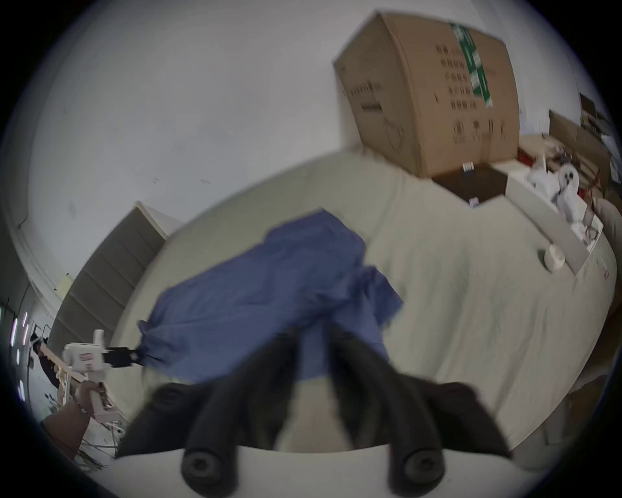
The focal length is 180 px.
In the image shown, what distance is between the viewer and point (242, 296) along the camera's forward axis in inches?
14.01

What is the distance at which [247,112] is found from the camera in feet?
2.44

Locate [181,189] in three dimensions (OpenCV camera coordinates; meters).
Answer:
(-0.833, -0.386, 0.959)

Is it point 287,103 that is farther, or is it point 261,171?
point 261,171

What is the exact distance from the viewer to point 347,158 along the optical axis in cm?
75.1

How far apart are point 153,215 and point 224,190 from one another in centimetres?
66.2

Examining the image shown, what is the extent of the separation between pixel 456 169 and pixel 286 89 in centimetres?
84.1

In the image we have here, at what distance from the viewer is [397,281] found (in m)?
0.26

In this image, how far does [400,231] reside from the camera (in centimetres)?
33.0

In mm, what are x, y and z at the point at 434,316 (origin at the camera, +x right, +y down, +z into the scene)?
(166, 90, 200)

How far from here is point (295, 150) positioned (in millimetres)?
910

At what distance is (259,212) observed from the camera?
65.0cm

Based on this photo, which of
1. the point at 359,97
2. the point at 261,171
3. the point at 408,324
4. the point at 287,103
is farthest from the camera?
the point at 261,171

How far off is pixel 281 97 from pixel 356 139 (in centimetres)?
46.5

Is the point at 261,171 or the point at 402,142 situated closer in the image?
the point at 402,142

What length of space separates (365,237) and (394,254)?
0.08 m

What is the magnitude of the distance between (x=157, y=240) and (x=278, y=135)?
1110 mm

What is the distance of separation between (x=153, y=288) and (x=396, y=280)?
0.90 m

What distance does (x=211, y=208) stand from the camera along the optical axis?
106.9 centimetres

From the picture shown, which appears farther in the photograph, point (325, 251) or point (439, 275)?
point (325, 251)

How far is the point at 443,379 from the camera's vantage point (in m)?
0.14

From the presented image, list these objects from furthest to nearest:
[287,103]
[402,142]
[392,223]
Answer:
[287,103] → [402,142] → [392,223]

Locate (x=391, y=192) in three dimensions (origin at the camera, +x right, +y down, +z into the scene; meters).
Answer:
(0.210, -0.148, 0.435)
